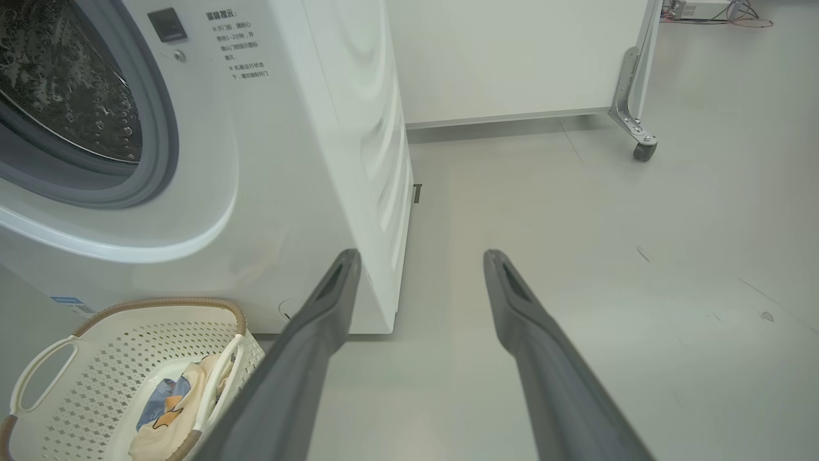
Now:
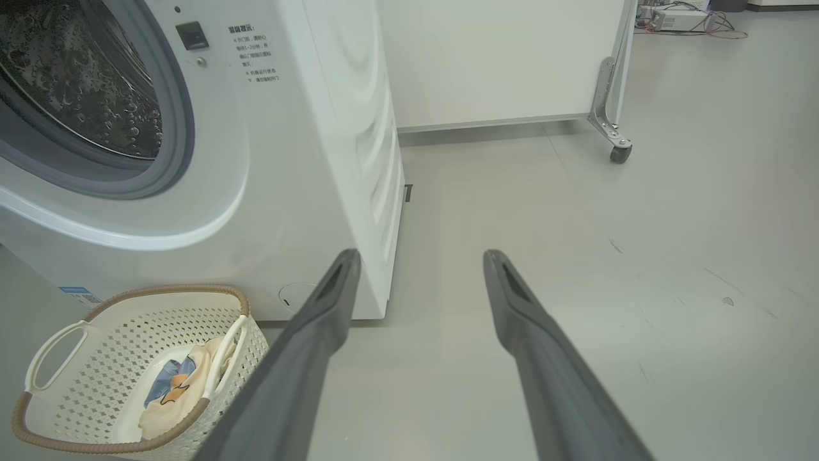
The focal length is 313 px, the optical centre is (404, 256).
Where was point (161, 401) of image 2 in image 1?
[153, 425]
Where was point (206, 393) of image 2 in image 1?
[198, 422]
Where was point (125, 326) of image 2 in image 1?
[119, 340]
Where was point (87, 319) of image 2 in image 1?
[77, 333]
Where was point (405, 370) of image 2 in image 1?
[414, 391]
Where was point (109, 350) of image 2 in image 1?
[101, 365]
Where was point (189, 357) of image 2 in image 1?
[184, 377]
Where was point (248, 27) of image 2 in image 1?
[229, 12]
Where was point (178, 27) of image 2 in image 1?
[150, 15]
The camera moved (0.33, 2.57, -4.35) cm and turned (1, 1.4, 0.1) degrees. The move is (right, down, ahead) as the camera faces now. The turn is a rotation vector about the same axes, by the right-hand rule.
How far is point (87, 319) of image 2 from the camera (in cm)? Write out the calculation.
Same point in image 1: (77, 333)
Lens distortion: too large to triangulate
Depth ≈ 48.3 cm
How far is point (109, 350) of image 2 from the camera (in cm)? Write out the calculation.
Same point in image 1: (101, 365)
Lens distortion: too large to triangulate
Depth ≈ 51.2 cm
